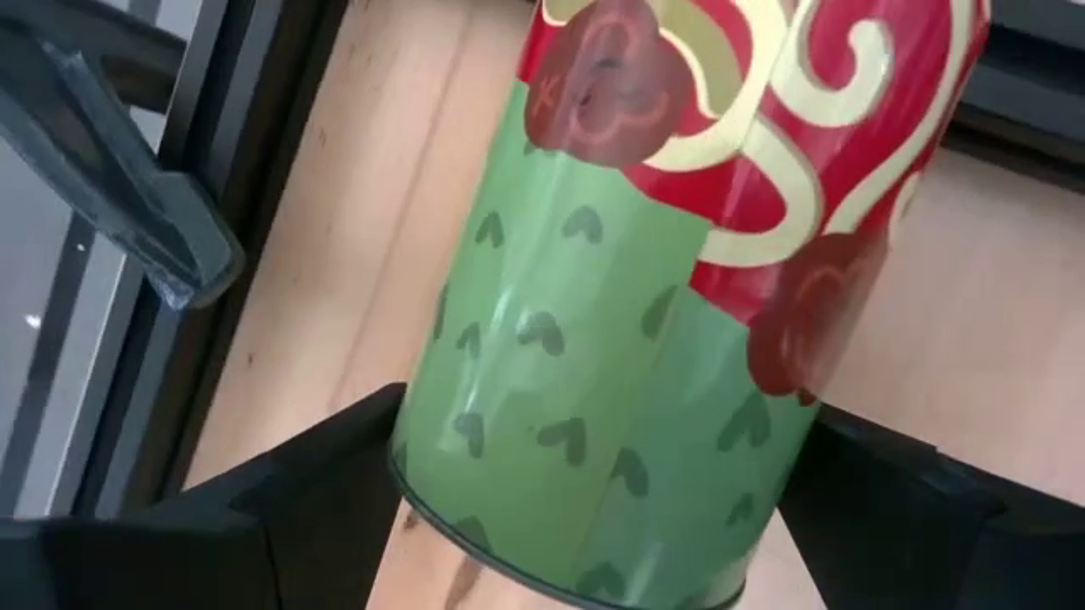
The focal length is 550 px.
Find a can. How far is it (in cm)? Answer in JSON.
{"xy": [721, 129], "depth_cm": 6.2}
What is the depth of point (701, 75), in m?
0.06
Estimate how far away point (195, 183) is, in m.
0.13
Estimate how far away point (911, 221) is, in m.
0.12
